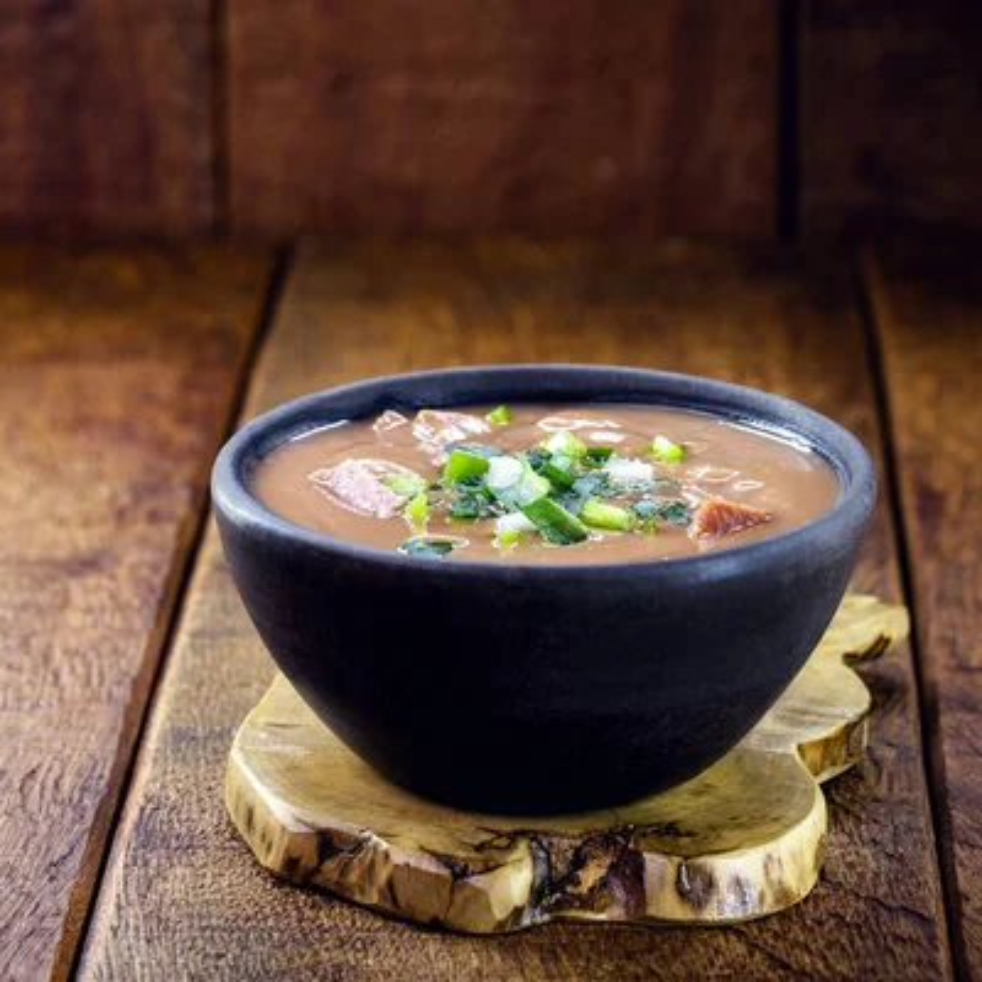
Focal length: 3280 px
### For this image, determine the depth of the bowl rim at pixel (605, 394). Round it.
around 72 centimetres

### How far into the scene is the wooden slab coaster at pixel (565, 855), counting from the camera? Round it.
around 63 centimetres

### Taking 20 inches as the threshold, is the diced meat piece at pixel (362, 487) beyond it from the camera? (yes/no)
yes

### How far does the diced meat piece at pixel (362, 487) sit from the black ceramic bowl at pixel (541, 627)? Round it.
around 7 centimetres

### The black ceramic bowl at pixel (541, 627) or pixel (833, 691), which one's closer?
the black ceramic bowl at pixel (541, 627)

